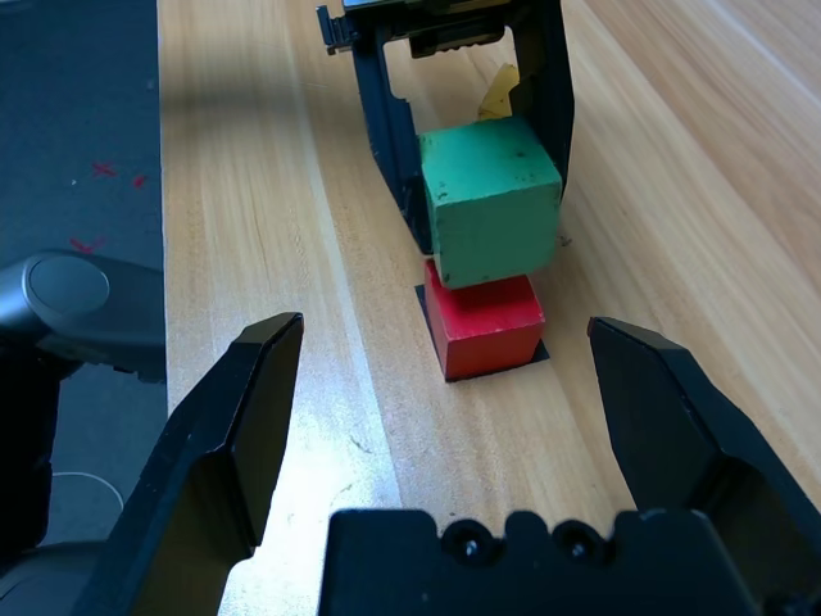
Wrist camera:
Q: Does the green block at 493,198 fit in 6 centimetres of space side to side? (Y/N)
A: Y.
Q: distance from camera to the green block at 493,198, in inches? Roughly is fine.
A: Somewhere near 6 inches.
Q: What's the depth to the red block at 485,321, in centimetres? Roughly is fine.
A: 20 centimetres, roughly.
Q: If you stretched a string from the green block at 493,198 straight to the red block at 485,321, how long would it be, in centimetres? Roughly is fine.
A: Around 6 centimetres, point to point.
